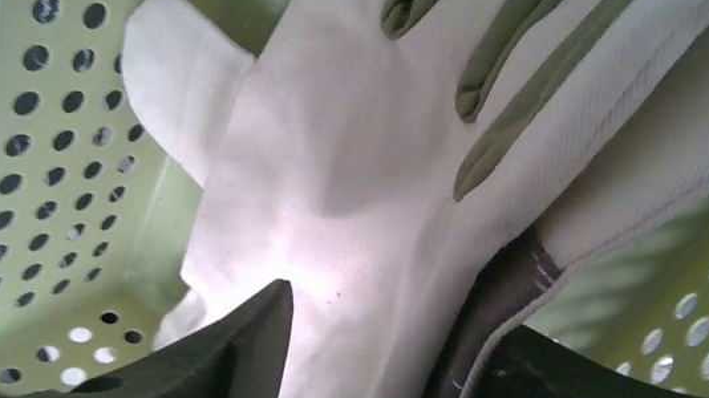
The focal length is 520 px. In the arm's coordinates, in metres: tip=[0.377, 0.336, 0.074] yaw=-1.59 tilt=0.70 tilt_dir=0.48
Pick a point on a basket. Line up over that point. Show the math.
Basket: pixel (76, 211)
Going straight down, the gripper lands at: (389, 275)
Gap right in the picture ≈ -0.118 m
Gap up in the picture ≈ 0.013 m
Picture right, in the arm's axes = (cos(yaw), sin(yaw)) = (cos(-1.59), sin(-1.59)) = (-0.019, -1.000)
Picture up, in the arm's axes = (-sin(yaw), cos(yaw)) = (1.000, -0.019)
Move = gap right × picture right + gap up × picture up = -0.118 × (-0.019, -1.000) + 0.013 × (1.000, -0.019) = (0.015, 0.118) m
Goal = tip + move = (0.377, 0.336) + (0.015, 0.118) = (0.392, 0.454) m
Distance to move = √(0.015² + 0.118²) = 0.119 m
Lined up before moving (within 0.02 m)? 0.119 ≥ 0.02, so no
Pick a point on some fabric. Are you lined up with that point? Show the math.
Fabric: pixel (341, 151)
Going straight down, the gripper lands at: (389, 275)
Gap right in the picture ≈ -0.016 m
Gap up in the picture ≈ 0.038 m
Picture right, in the arm's axes = (cos(yaw), sin(yaw)) = (cos(-1.59), sin(-1.59)) = (-0.019, -1.000)
Picture up, in the arm's axes = (-sin(yaw), cos(yaw)) = (1.000, -0.019)
Move = gap right × picture right + gap up × picture up = -0.016 × (-0.019, -1.000) + 0.038 × (1.000, -0.019) = (0.038, 0.015) m
Goal = tip + move = (0.377, 0.336) + (0.038, 0.015) = (0.415, 0.351) m
Distance to move = √(0.038² + 0.015²) = 0.041 m
Lined up (within 0.02 m)? 0.041 ≥ 0.02, so no
